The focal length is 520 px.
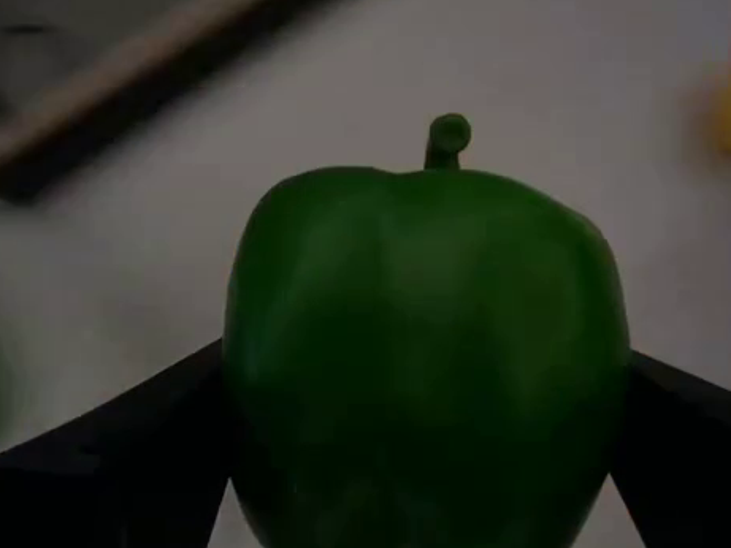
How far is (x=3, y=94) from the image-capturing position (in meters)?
0.276

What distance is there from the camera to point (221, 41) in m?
0.286

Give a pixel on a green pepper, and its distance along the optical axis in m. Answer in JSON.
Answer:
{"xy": [424, 358], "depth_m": 0.074}

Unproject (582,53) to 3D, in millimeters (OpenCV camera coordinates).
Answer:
(128, -130, 299)

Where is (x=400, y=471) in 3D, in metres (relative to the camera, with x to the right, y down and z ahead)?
(0.005, 0.030, 0.077)

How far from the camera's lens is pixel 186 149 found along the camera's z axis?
282 mm

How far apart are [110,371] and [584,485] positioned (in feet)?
0.806

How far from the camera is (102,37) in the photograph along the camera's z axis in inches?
11.21

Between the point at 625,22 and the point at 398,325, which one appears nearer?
the point at 398,325

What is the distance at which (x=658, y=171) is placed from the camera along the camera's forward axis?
29.2cm

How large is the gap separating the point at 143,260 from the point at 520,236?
0.240 meters

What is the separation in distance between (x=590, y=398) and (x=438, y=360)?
2.7 centimetres

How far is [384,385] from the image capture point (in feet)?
0.245

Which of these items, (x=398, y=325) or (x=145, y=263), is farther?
(x=145, y=263)

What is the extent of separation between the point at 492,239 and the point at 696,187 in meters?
0.279

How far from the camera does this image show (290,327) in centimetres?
7.7

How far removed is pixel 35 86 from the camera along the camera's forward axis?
0.913 feet
